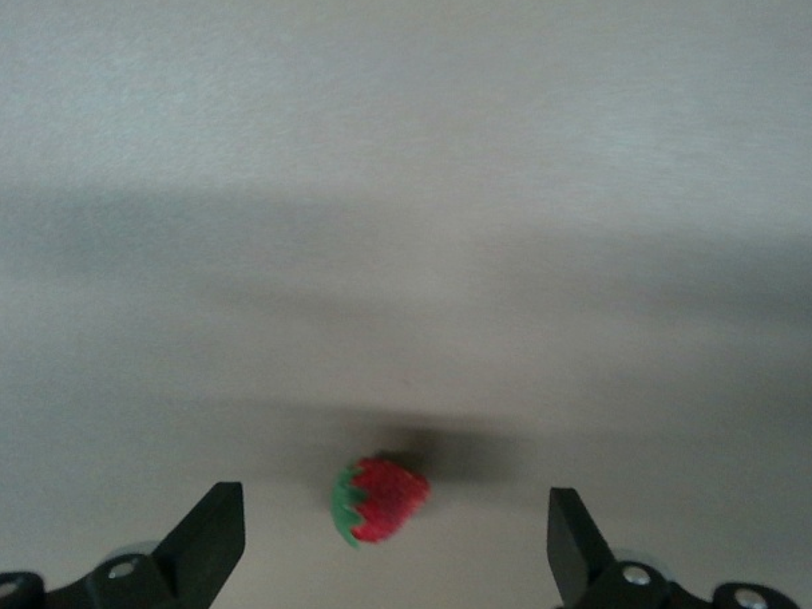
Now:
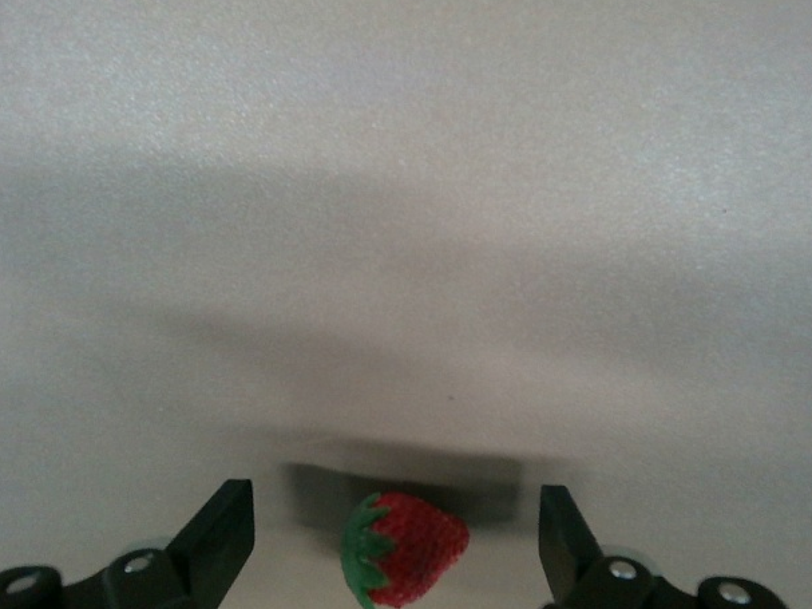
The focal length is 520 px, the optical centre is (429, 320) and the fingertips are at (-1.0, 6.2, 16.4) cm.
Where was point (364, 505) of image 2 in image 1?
[344, 467]
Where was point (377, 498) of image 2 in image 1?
[355, 462]
